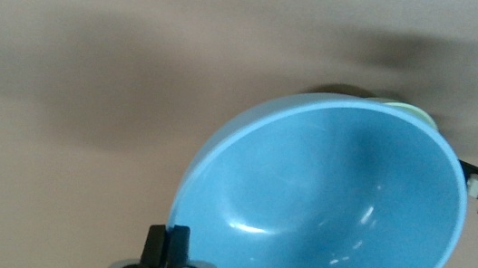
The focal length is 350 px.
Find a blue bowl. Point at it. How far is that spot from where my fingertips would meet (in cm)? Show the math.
Where the fingertips would meet: at (168, 258), depth ≈ 16.4 cm
Blue bowl: at (327, 195), depth ≈ 19.8 cm
Forward = object depth - fingertip depth = 19.8 - 16.4 = 3.4 cm
Right of the fingertips ≈ 8.8 cm
Down from the fingertips ≈ -2.3 cm
Straight-line distance = √(forward² + right² + down²) = √(3.4² + 8.8² + (-2.3)²) = 9.7 cm
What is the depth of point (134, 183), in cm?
40.0
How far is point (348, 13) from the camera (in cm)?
32.8
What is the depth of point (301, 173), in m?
0.20
